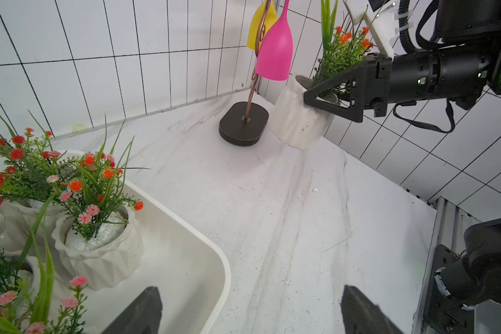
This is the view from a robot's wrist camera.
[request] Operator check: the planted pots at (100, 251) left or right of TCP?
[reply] left
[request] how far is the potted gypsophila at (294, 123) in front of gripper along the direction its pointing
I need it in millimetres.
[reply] 260
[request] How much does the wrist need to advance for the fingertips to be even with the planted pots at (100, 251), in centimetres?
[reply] 11.9
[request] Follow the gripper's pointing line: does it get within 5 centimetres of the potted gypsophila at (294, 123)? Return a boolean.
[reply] false
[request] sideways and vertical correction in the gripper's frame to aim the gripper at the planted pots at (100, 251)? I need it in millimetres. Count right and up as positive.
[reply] (-166, -97)
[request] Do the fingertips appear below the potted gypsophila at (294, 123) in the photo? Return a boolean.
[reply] true
